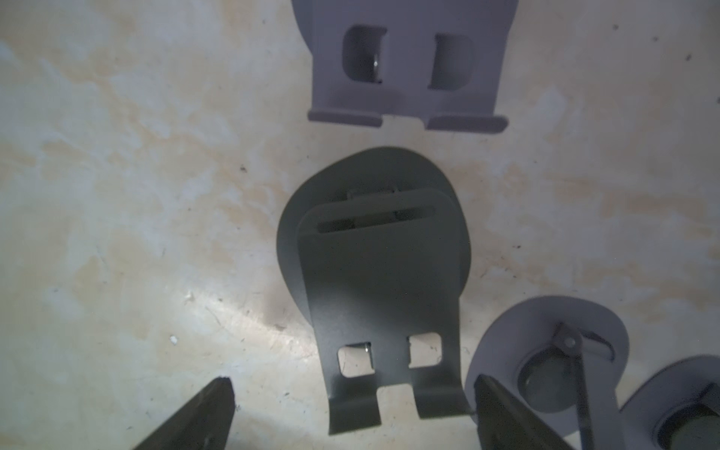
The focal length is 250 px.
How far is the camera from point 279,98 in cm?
9.5

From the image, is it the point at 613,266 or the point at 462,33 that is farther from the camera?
the point at 613,266

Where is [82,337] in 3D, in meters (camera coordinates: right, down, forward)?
(-0.126, 0.042, 0.116)

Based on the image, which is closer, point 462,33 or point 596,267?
point 462,33

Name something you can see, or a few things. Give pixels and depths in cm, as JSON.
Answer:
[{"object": "bench", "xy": [116, 233], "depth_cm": 10.5}, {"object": "phone stand", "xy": [374, 281], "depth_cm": 9.6}]

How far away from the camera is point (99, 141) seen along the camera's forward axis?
0.315 ft

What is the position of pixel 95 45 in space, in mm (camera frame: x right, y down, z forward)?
(-91, -64, 88)

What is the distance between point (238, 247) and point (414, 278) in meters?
0.07

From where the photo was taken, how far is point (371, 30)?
0.248ft

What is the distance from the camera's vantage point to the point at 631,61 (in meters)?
0.10

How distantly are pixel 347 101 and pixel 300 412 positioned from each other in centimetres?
13.7

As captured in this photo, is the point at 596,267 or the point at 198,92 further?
the point at 596,267

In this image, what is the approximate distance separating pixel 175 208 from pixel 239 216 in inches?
1.01

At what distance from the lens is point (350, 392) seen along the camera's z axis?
4.25 inches

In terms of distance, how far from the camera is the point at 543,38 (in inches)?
3.67

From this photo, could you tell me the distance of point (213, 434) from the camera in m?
0.08

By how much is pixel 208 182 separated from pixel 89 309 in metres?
0.08

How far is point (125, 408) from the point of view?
12.7 centimetres
